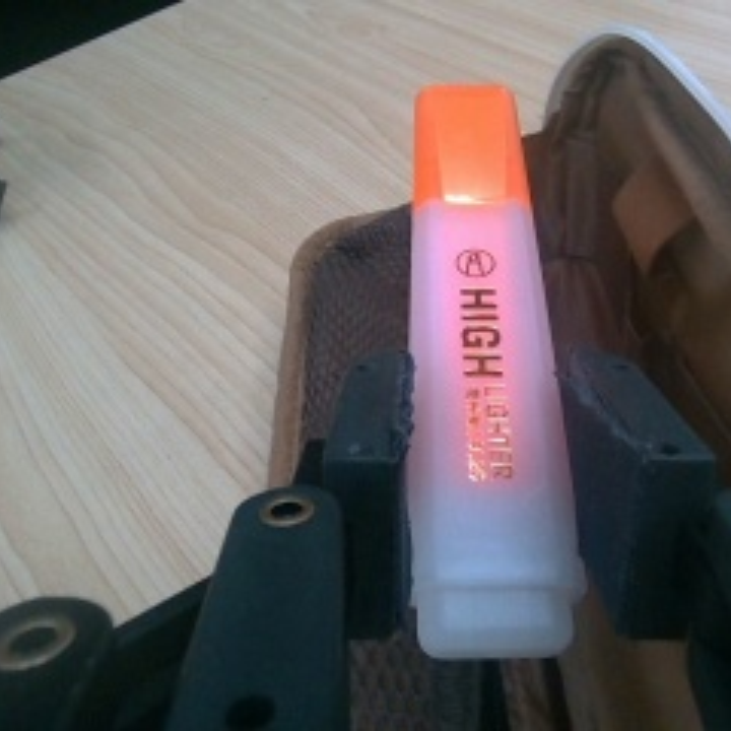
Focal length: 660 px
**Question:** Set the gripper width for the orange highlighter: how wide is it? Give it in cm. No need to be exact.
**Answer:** 2 cm.

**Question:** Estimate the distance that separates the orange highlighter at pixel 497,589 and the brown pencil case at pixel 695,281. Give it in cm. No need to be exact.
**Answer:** 9 cm.

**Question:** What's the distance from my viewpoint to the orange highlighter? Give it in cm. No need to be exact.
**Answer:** 8 cm.

